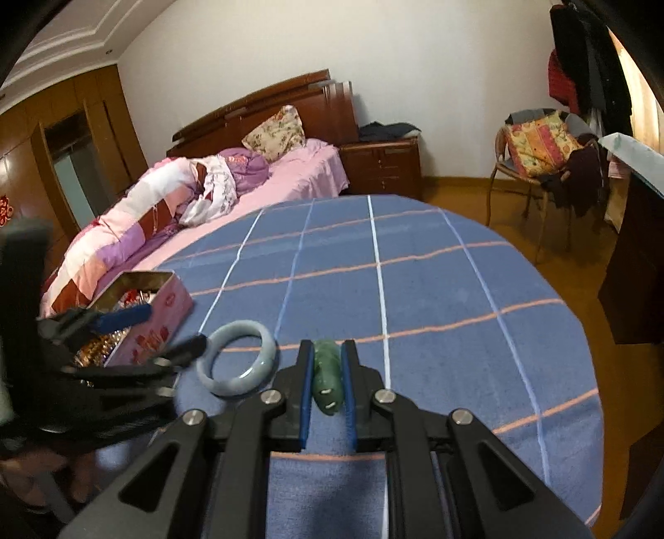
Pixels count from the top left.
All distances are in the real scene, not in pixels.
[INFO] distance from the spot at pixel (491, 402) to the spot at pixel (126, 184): 138.2 inches
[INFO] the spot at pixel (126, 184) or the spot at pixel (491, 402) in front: the spot at pixel (491, 402)
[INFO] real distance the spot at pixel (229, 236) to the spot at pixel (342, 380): 13.7 inches
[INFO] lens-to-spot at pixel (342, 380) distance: 4.0 inches
